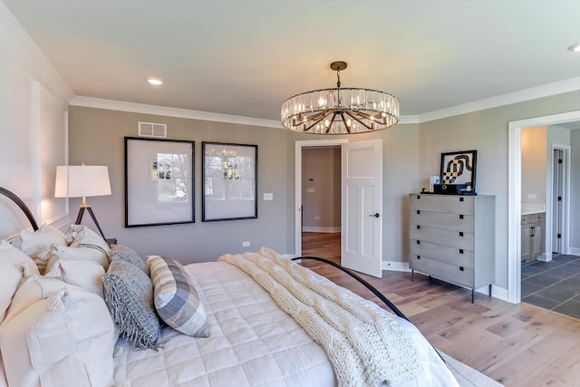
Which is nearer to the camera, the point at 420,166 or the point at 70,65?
the point at 70,65

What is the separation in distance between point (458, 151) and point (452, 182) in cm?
43

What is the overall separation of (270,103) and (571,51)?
2.90 meters

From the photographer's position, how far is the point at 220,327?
1.51 m

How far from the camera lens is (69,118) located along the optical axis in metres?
3.48

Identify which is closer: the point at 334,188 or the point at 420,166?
the point at 420,166

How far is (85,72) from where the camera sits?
273cm

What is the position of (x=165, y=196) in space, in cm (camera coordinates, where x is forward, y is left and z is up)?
(402, 174, -4)

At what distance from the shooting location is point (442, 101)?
3705 mm

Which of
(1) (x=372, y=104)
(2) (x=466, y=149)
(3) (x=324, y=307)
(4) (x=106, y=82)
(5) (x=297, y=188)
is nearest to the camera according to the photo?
(3) (x=324, y=307)

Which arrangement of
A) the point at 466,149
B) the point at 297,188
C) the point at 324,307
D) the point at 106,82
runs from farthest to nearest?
the point at 297,188
the point at 466,149
the point at 106,82
the point at 324,307

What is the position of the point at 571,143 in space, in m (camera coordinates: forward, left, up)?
(5.42, -5.30, 0.94)

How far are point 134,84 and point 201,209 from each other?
1887 mm

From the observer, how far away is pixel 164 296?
140 centimetres

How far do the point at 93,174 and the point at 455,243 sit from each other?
4133 millimetres

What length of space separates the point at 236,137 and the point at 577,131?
6.25m

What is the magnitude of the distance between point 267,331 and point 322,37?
193 centimetres

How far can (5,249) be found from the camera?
130cm

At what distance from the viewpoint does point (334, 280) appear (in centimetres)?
414

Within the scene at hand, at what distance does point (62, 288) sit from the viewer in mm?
1071

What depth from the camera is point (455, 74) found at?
2.78 m

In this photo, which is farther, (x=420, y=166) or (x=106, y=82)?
(x=420, y=166)

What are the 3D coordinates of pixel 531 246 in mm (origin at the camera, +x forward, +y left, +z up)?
(4906, -4121, -912)
